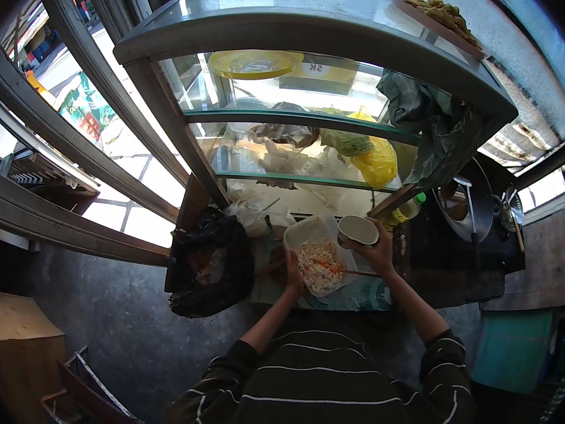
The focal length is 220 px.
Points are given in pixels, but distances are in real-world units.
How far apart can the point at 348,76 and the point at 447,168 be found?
1.222 ft

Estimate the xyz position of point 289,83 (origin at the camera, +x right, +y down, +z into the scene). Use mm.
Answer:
(18, -339, 502)

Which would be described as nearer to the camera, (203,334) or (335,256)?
(335,256)

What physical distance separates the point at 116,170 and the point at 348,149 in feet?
1.536

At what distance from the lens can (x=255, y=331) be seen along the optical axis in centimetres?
39.4

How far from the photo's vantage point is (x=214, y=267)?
499mm

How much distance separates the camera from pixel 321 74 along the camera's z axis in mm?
464

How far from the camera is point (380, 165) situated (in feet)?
1.475

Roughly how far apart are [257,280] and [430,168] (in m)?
0.540

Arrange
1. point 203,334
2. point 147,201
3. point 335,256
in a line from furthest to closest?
point 203,334
point 335,256
point 147,201

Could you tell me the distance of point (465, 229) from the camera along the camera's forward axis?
0.514m

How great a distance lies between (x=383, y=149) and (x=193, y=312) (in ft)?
2.064

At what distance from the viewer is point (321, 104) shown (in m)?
0.565

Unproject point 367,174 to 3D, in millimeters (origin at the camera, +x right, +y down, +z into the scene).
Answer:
(188, -84, 450)

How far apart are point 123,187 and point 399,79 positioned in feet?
1.742

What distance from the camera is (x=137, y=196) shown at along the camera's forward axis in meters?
0.390

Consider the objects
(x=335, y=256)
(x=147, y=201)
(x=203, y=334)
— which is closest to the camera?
(x=147, y=201)

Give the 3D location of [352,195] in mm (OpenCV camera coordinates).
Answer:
(230, -56, 689)

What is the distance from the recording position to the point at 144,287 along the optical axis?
127.7cm

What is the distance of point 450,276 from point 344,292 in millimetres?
434

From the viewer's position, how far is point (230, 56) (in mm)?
366

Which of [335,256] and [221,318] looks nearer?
[335,256]
